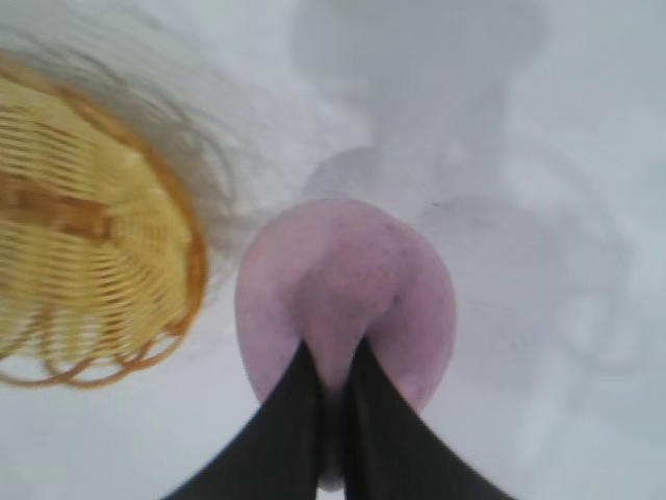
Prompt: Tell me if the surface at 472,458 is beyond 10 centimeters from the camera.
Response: Yes.

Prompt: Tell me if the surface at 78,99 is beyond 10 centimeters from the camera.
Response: Yes.

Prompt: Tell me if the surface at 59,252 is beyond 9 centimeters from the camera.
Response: Yes.

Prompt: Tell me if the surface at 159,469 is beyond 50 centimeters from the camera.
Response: No.

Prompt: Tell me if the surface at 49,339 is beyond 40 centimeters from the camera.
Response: No.

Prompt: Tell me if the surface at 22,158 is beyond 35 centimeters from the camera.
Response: No.

